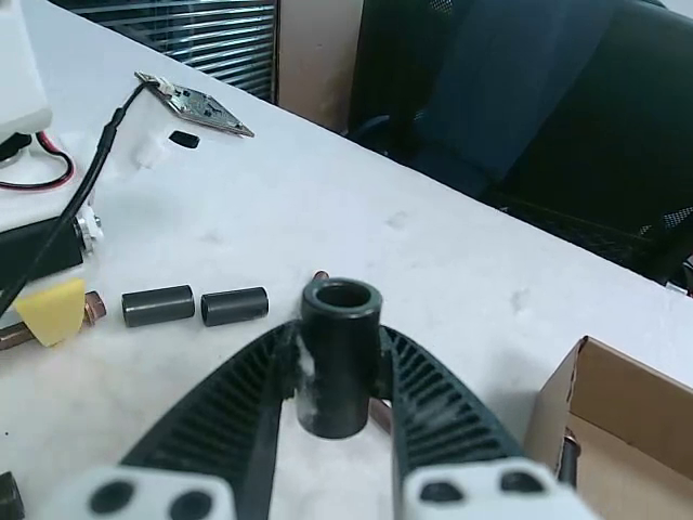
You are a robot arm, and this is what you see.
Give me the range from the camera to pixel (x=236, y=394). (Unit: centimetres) 10.2 cm
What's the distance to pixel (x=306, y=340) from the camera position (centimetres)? 12.0 cm
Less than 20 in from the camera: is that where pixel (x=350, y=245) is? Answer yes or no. yes
